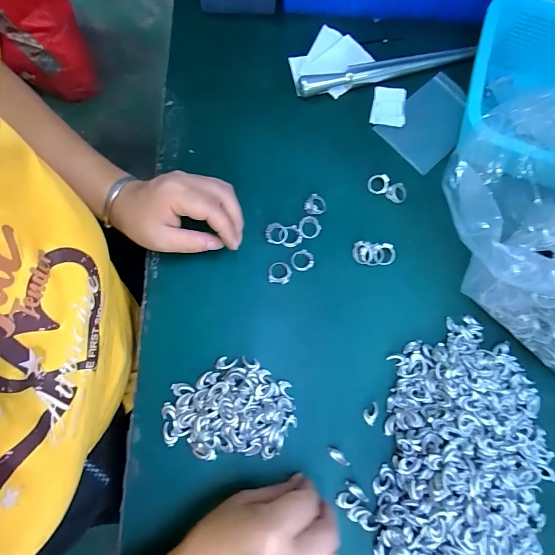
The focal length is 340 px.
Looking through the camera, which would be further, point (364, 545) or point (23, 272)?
point (364, 545)

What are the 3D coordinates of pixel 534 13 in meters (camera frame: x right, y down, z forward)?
(0.267, -0.275, 0.352)

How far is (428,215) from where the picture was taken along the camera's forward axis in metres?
0.38

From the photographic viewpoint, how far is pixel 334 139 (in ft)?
1.28

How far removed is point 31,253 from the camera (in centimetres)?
19.1

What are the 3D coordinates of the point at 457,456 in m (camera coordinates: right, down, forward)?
(0.152, 0.151, 0.292)

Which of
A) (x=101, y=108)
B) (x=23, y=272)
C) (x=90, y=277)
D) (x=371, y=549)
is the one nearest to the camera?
(x=23, y=272)

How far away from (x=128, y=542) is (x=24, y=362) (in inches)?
7.66

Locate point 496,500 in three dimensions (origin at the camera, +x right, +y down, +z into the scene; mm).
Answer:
(186, 189, 293)

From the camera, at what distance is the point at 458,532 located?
284mm

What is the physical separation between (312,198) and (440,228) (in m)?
0.15

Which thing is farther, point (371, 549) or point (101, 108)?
point (101, 108)

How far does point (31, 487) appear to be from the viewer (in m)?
0.20

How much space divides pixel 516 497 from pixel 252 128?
1.455 feet

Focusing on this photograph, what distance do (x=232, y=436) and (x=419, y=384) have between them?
0.591 ft

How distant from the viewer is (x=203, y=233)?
0.31 meters

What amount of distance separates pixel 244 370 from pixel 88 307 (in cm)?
14.9

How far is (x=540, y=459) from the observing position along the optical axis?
321 millimetres

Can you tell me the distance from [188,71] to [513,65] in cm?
36.8

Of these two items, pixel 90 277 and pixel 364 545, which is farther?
pixel 364 545

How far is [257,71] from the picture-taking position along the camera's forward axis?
1.329 ft

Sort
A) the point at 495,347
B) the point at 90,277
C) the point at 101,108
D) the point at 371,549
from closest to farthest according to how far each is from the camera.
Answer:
the point at 90,277, the point at 371,549, the point at 495,347, the point at 101,108

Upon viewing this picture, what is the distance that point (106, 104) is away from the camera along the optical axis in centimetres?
132.8
